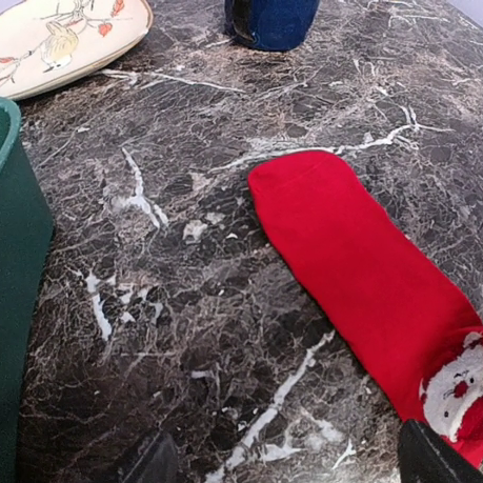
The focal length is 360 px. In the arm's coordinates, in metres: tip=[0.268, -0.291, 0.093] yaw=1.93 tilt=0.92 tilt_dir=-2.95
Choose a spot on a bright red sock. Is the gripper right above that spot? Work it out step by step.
Bright red sock: at (373, 274)
Going straight down, the gripper lands at: (251, 436)
Error right in the image ≈ 0.070 m
Error up in the image ≈ 0.089 m
Image right, in the arm's axes = (cos(yaw), sin(yaw)) = (cos(1.93), sin(1.93)) = (-0.352, 0.936)
Image up, in the arm's axes = (-sin(yaw), cos(yaw)) = (-0.936, -0.352)
Move = error right × image right + error up × image up = 0.070 × (-0.352, 0.936) + 0.089 × (-0.936, -0.352) = (-0.108, 0.034) m
Goal = tip + move = (0.268, -0.291) + (-0.108, 0.034) = (0.160, -0.257) m
Distance to move = √((-0.108)² + 0.034²) = 0.113 m
Lined up (within 0.02 m)? 0.113 ≥ 0.02, so no
